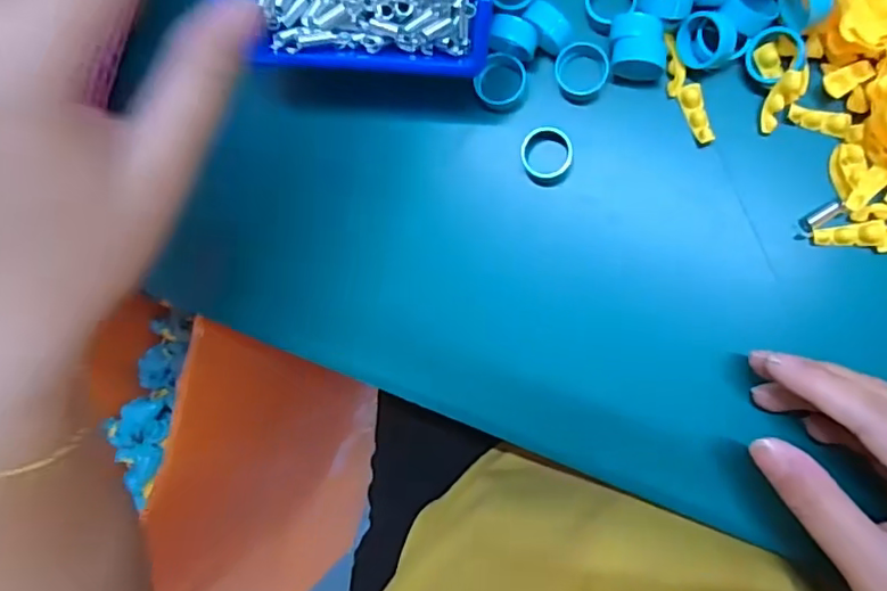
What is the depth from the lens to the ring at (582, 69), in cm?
31.7
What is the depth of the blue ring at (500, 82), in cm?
31.9
